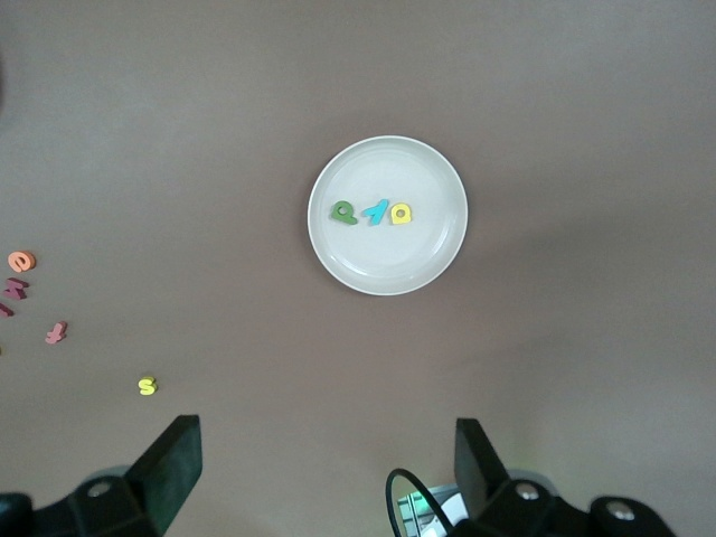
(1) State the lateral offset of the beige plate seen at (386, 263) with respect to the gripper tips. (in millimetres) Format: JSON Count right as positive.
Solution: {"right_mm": 48}
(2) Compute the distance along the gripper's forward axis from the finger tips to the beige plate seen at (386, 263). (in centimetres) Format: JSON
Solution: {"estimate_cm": 41}
